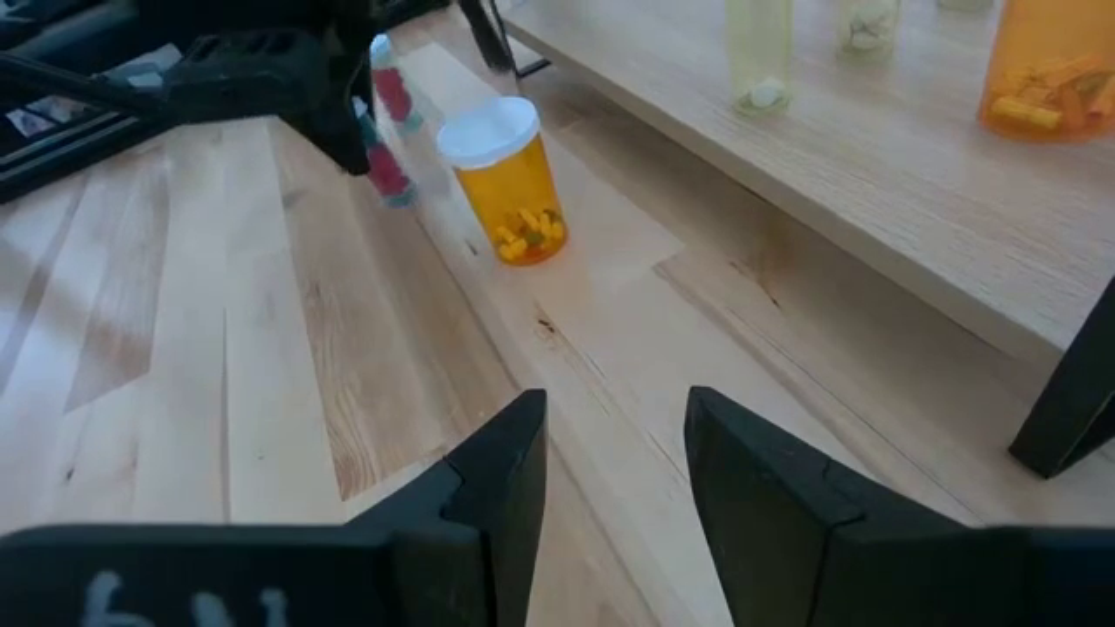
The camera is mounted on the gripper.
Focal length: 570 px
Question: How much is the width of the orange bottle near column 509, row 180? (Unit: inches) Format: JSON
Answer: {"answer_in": 1.6}

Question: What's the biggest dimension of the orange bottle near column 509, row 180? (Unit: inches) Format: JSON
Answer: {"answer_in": 3.1}

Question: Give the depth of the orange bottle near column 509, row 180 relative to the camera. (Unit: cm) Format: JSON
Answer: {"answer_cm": 24.5}

